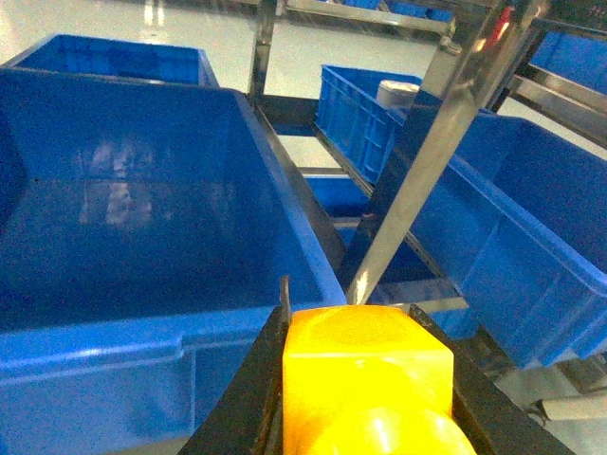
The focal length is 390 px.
Input: Would you say the spot at <568, 287> lies more than 200 millimetres from where the camera is?
Output: yes
Input: I want to know how far the spot at <578, 318> is from the spot at <568, 287>. (in mm)
Output: 37
Input: Kindly provide the distance between the spot at <221, 332> and the spot at <45, 42>. (in mm)
Output: 853
